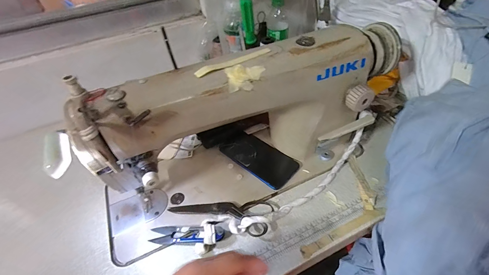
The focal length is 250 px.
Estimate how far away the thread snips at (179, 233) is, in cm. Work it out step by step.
Edge pixels: (151, 231), (225, 231)
Actual span across the view ≈ 11.3 cm
Span in the image = 225 - 151 = 74 px
Depth = focal length · actual span / span in the image = 250 · 11.3 / 74 = 38.2 cm
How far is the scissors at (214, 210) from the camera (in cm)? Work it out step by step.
Edge pixels: (171, 207), (264, 234)
Actual span across the view ≈ 15.5 cm
Span in the image = √((264 - 171)² + (234 - 207)²) = 97 px
Depth = focal length · actual span / span in the image = 250 · 15.5 / 97 = 39.9 cm
